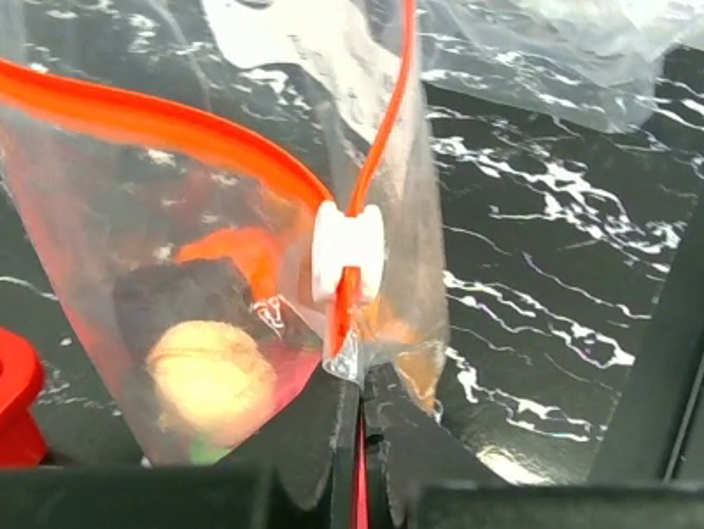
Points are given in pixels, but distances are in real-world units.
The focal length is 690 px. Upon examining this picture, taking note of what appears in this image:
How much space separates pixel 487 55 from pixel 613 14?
0.359 ft

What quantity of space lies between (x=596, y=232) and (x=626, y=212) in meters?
0.032

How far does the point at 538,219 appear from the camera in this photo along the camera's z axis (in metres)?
0.472

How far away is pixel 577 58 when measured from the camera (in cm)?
60.1

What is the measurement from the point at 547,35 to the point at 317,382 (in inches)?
23.07

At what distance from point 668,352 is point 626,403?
0.163ft

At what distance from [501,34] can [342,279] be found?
1.892 ft

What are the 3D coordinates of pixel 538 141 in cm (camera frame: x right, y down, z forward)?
(14.6, -9.6, 53.0)

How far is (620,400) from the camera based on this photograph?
380 millimetres

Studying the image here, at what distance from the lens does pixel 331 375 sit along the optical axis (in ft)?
0.387

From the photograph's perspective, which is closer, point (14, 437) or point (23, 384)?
point (23, 384)

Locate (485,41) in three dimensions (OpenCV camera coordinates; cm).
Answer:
(12.2, -20.2, 61.8)

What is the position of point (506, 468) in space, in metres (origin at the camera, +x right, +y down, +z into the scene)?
(0.081, 0.106, 0.349)

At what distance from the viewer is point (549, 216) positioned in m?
0.475

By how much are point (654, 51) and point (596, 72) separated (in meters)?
0.061

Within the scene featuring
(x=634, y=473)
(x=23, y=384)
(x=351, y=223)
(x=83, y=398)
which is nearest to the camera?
(x=351, y=223)

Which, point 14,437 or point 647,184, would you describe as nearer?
point 14,437

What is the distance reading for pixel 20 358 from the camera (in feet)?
0.974

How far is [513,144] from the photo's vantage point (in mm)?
526

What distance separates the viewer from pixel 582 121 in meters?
0.545

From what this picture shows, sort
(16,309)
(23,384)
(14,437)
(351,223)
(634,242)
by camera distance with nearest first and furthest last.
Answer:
(351,223), (23,384), (14,437), (16,309), (634,242)

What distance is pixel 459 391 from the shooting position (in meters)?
0.379

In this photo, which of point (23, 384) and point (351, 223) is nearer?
point (351, 223)
